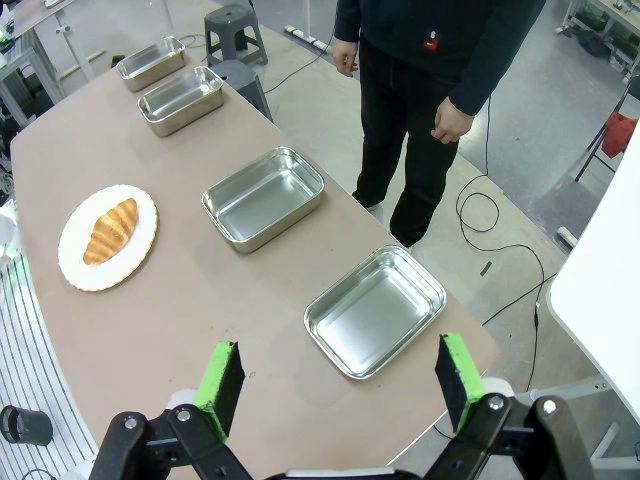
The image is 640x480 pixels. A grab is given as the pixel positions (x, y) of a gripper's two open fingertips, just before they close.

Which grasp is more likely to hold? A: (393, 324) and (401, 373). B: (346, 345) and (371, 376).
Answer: A

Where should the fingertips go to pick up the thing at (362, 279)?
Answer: [[395, 331], [411, 355]]

